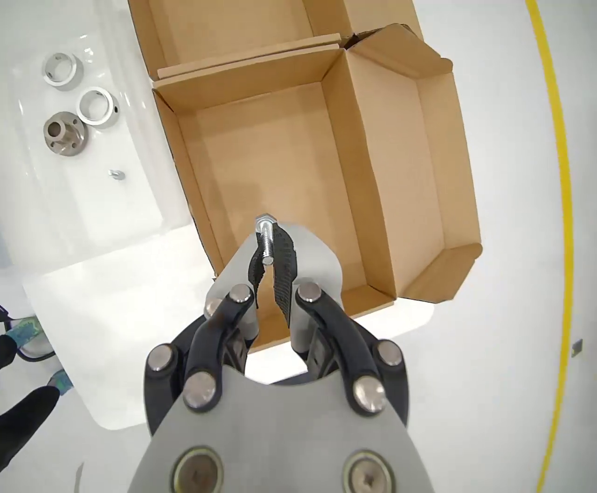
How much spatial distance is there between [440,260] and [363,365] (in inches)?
15.12

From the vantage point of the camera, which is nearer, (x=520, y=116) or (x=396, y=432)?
(x=396, y=432)

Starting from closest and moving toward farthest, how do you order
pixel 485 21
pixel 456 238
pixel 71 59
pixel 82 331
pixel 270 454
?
pixel 270 454, pixel 71 59, pixel 82 331, pixel 456 238, pixel 485 21

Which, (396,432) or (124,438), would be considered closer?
(396,432)

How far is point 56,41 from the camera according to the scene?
0.258 metres

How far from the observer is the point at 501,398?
97.4cm

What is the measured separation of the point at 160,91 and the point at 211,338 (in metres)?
0.271

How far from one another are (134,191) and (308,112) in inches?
10.24

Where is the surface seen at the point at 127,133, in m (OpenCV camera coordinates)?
(-0.210, -0.135, 0.287)

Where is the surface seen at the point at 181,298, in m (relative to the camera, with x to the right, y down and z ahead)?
(-0.155, 0.088, 0.325)

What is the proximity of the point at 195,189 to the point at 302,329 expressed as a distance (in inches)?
9.92

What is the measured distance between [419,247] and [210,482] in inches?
14.38

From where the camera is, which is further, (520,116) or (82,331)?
(520,116)

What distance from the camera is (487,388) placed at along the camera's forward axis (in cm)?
96.2

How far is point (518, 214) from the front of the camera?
0.592 meters

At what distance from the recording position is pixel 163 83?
226mm

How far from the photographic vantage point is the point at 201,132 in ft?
0.973

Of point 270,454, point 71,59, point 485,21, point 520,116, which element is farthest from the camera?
point 520,116

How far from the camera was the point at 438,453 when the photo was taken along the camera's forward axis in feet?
3.396

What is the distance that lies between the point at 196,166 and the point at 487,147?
68.8 cm

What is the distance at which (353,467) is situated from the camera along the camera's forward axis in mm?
45

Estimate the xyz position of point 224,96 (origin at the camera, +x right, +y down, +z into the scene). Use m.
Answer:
(-0.081, -0.176, 0.280)

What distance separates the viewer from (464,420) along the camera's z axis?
0.998 metres
